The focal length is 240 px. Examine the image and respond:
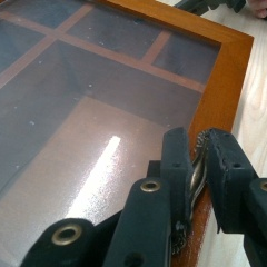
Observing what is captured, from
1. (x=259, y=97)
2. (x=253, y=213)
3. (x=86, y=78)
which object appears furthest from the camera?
(x=259, y=97)

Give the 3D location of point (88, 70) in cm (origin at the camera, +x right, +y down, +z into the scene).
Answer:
(-3.1, -4.5, 18.0)

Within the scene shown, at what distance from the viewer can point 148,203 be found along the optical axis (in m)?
0.064

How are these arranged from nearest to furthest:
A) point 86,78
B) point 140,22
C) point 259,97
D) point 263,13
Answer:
point 86,78 → point 140,22 → point 259,97 → point 263,13

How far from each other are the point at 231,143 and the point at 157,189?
37 millimetres

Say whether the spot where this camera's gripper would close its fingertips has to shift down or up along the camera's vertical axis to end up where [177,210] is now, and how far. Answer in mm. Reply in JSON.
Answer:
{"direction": "down", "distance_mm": 18}

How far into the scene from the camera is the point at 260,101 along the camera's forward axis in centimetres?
22.4

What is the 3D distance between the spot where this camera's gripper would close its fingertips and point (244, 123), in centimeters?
12.4

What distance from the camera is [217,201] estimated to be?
8.0 cm

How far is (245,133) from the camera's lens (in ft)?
0.665

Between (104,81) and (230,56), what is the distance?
0.095m

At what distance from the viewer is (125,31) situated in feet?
0.652

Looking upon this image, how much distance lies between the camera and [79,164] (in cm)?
13.3

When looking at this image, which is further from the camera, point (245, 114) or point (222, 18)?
point (222, 18)

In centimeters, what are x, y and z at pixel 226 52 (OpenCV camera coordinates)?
(7.0, -6.1, 17.4)

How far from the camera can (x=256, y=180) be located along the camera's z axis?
6.8cm

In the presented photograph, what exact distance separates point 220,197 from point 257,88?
0.652ft

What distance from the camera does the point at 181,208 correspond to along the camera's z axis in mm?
78

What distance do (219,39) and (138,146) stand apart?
0.112 meters

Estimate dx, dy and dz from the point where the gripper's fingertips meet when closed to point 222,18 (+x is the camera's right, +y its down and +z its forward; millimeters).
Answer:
(88, -159, 190)

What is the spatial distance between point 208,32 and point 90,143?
130mm

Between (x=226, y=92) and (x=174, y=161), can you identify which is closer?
(x=174, y=161)

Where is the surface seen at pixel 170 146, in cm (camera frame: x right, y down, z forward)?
(1.4, 0.5, 9.1)

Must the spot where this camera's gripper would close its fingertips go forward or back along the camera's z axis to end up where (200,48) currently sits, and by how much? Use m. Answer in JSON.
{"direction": "forward", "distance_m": 0.078}

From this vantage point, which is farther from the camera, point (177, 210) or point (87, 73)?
point (87, 73)

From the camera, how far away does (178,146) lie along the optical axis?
0.091m

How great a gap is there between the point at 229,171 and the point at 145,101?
4.09 inches
